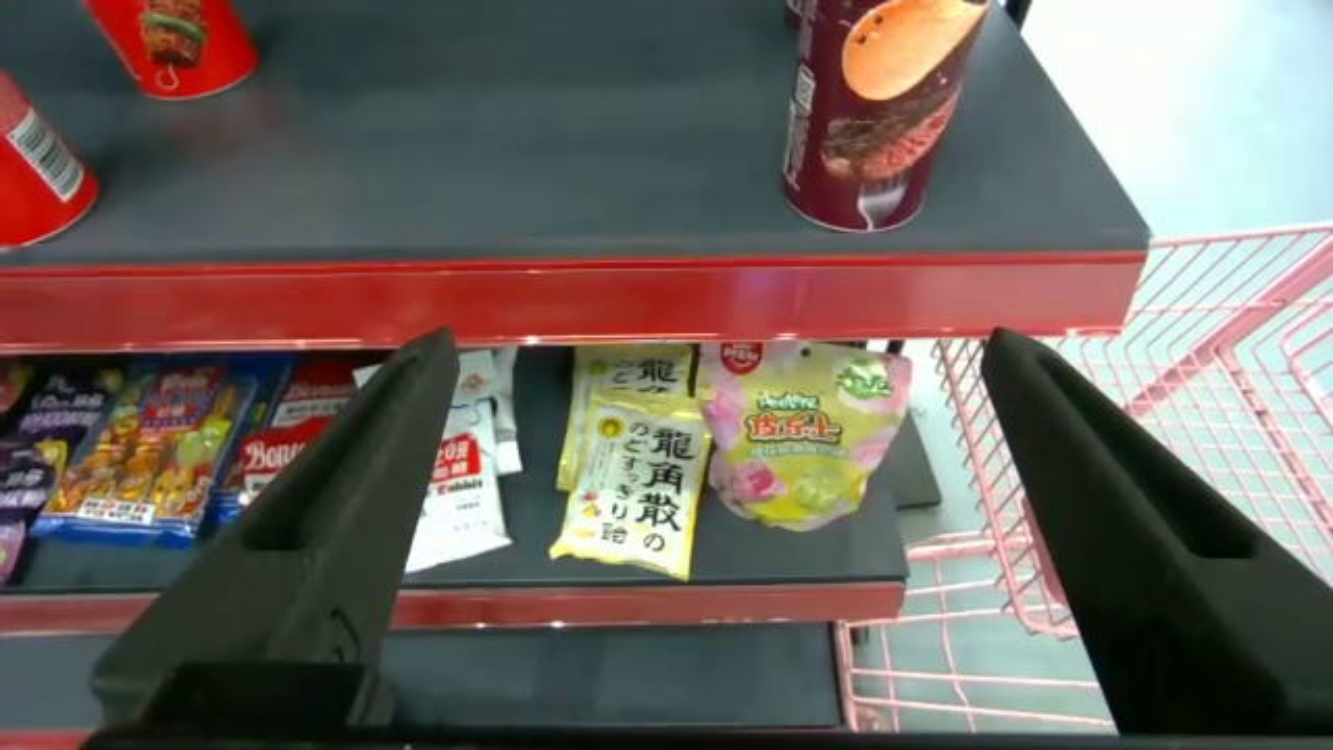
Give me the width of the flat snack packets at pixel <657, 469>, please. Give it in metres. 0.117 m.
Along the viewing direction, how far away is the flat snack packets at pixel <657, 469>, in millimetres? 680 mm.
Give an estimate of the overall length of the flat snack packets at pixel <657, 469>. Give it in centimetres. 18.2 cm.
